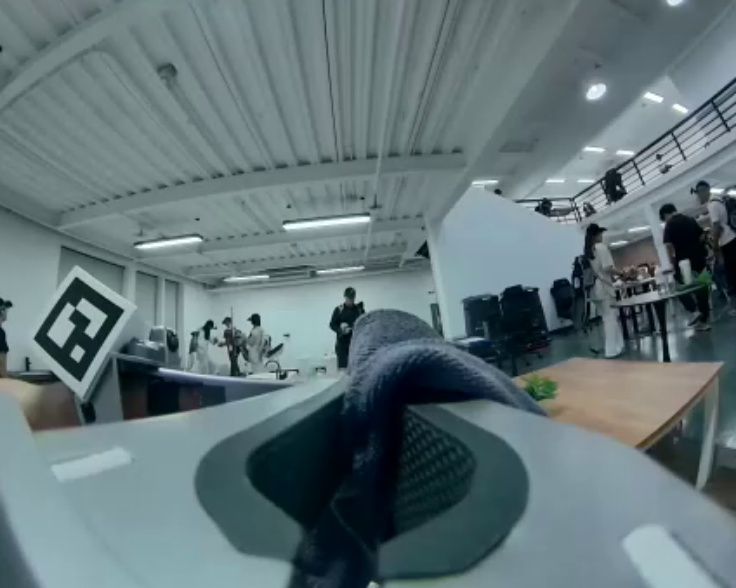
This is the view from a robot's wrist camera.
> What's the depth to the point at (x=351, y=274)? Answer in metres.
6.39
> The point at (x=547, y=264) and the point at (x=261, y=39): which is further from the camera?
point at (x=547, y=264)
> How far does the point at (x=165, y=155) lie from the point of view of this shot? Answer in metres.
1.96
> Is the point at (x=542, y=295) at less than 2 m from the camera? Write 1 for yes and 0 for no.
0
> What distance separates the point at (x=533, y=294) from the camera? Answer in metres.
4.00
